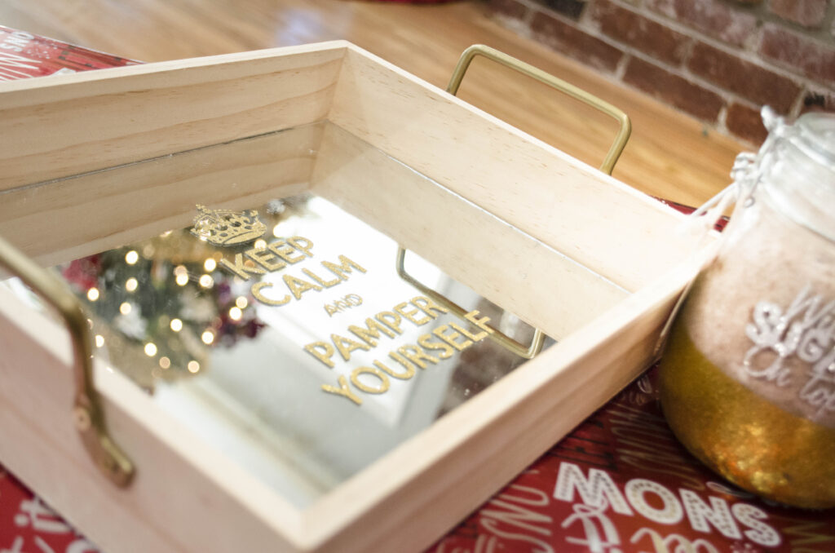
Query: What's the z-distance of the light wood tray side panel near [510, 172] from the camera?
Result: It's roughly 34.8 inches from the lens.
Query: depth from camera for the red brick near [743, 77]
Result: Its depth is about 66.9 inches.
